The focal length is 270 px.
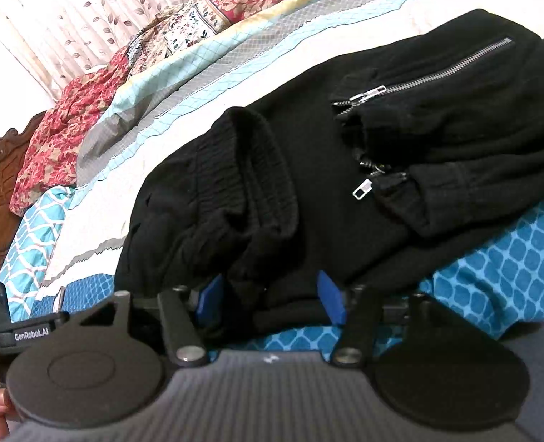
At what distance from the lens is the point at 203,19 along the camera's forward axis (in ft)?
1.73

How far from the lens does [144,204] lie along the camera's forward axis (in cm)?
22.4

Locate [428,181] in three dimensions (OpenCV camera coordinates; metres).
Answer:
(0.088, -0.022, 0.131)

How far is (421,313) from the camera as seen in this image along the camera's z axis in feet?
0.24

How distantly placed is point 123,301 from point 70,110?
1.22 m

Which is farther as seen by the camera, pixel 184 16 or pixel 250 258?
pixel 184 16

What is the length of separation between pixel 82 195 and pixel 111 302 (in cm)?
78.8

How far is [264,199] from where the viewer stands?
7.43 inches

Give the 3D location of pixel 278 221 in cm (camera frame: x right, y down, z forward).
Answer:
(0.4, 0.0, 17.4)

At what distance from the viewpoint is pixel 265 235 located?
6.07 inches

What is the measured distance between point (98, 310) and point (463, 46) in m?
0.27

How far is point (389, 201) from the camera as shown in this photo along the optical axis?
0.474ft

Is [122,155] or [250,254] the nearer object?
[250,254]

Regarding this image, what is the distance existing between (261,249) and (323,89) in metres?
0.16

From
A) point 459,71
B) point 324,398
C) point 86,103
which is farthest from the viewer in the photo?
point 86,103

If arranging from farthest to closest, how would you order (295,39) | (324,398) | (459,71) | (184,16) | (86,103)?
(86,103), (184,16), (295,39), (459,71), (324,398)

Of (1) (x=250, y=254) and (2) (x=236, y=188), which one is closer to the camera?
(1) (x=250, y=254)

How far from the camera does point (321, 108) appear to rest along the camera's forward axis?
21.1 centimetres

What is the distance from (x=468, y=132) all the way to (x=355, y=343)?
14.9 cm

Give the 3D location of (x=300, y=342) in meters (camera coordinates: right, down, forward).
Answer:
(0.017, 0.073, 0.148)

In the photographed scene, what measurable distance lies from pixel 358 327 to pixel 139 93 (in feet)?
2.60

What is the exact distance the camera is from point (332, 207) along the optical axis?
17.2 centimetres

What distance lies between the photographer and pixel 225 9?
19.91 inches
